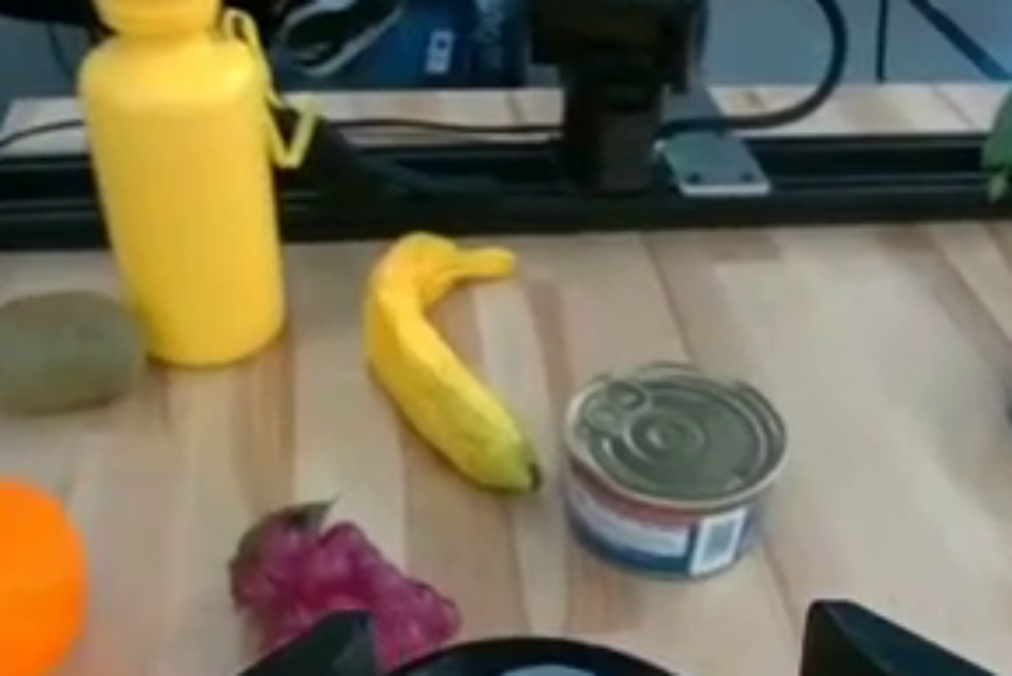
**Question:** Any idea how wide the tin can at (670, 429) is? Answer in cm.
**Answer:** 7.7 centimeters

